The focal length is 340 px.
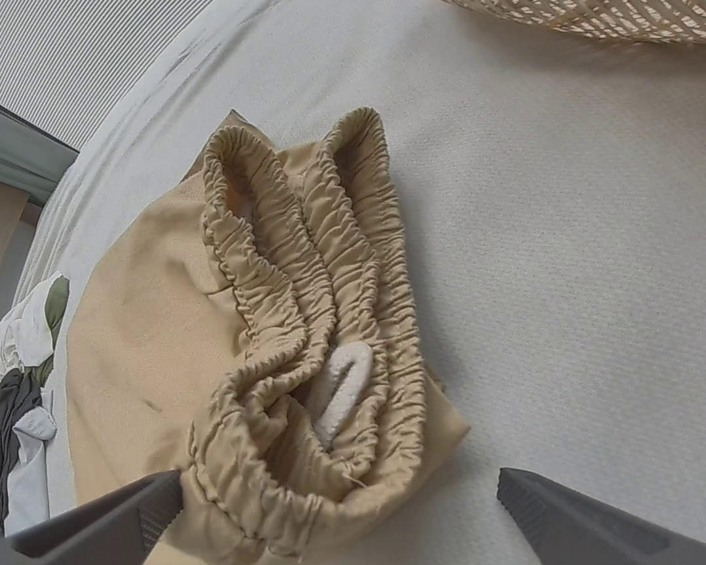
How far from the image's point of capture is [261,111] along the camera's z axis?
0.249 metres

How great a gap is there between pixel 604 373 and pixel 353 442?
7.4cm

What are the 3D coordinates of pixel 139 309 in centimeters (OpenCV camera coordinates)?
(-12.7, 1.5, 18.1)

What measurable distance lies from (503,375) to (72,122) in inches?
60.06

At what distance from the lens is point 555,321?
0.095 m

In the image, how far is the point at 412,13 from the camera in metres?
0.196

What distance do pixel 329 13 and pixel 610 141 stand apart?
0.926 feet

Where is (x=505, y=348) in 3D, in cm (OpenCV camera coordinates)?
(4.8, 2.0, 10.1)

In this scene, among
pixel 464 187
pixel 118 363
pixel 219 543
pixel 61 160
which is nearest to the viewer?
pixel 219 543

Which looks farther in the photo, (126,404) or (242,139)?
(126,404)

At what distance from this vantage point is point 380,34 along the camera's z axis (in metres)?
0.205

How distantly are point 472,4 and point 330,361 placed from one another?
15.0 centimetres

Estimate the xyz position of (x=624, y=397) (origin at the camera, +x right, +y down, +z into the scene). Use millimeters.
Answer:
(76, 31, 77)

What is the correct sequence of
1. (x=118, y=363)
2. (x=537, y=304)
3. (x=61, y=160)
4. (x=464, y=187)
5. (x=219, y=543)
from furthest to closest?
(x=61, y=160)
(x=118, y=363)
(x=464, y=187)
(x=537, y=304)
(x=219, y=543)

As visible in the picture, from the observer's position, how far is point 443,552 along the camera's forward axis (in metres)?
0.087

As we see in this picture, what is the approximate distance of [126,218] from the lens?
34.4 cm

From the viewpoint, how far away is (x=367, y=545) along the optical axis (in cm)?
10.0

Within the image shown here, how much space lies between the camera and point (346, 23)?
24.0 cm

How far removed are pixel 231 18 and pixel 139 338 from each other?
561 millimetres

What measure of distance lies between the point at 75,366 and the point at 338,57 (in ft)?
0.919

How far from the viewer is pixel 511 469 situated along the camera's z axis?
0.081 metres

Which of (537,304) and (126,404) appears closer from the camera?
(537,304)

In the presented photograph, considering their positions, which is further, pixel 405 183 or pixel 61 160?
pixel 61 160
